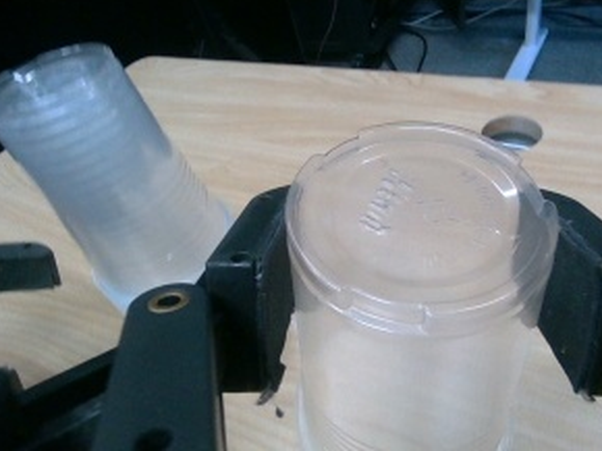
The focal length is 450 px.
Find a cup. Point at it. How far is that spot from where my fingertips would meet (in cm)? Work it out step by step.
Where the fingertips would meet: pixel (399, 235), depth ~ 11.2 cm
Cup: pixel (422, 219), depth ~ 8.9 cm
Ahead = object depth - fingertip depth = 8.9 - 11.2 = -2.3 cm
Right of the fingertips ~ 0.3 cm
Down from the fingertips ~ -0.5 cm
Distance = sqrt(ahead**2 + right**2 + down**2) = sqrt((-2.3)**2 + 0.3**2 + (-0.5)**2) = 2.4 cm
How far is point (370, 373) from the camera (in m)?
0.083
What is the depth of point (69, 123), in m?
0.162
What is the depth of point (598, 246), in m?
0.079
